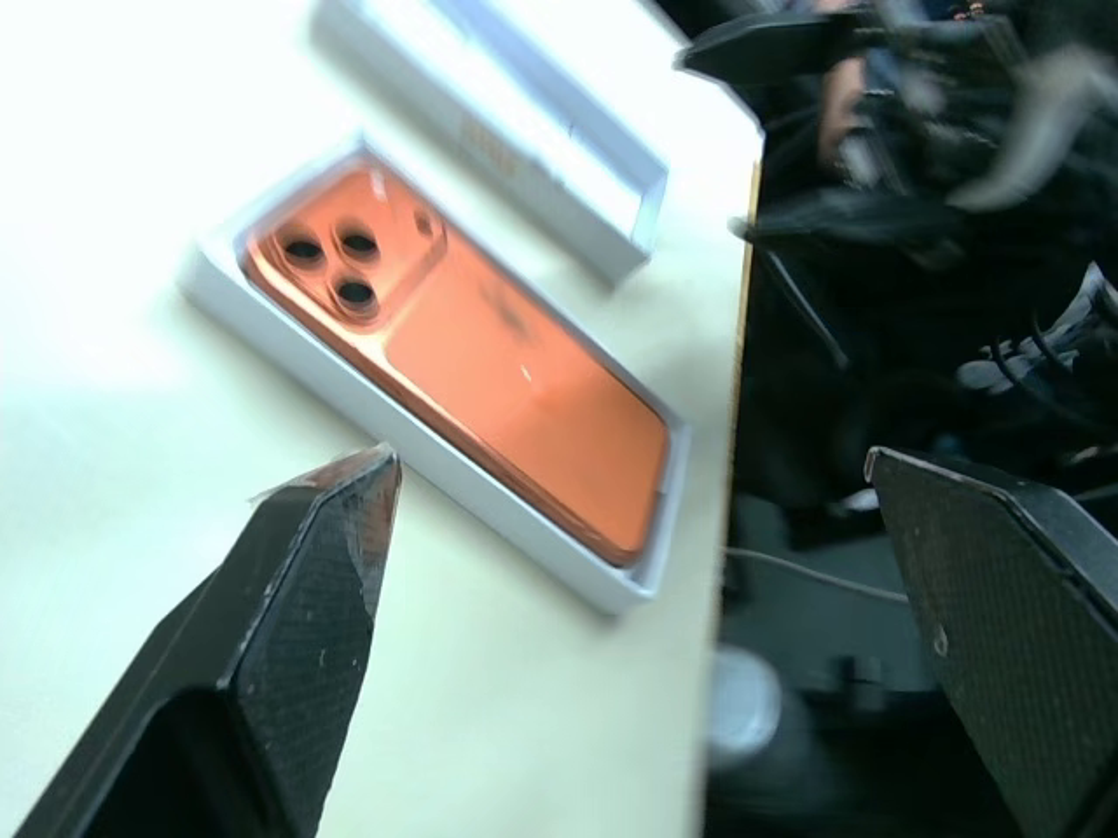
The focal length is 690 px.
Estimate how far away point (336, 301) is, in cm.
20.3
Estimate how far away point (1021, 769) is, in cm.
6.8
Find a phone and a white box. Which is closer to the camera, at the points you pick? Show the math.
Phone: at (362, 262), depth ≈ 21.8 cm
White box: at (215, 283), depth ≈ 18.9 cm
Comparison: 18.9 < 21.8
Answer: white box
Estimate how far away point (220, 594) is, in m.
0.062
